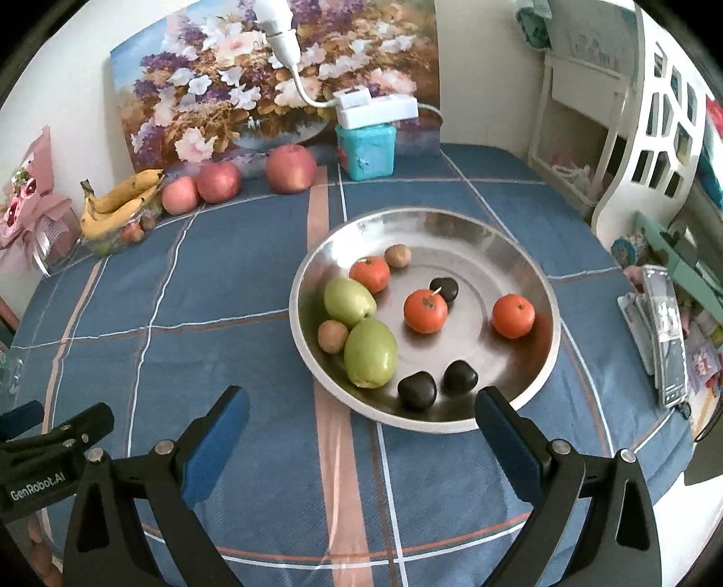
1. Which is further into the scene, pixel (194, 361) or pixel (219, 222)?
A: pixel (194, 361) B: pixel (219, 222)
B
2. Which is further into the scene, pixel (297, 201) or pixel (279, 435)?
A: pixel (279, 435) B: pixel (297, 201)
B
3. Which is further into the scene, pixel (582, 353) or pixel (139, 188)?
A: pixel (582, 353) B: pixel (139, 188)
B
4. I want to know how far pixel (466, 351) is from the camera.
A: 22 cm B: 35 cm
A
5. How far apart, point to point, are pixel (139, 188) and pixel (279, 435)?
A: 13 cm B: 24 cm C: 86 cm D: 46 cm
D
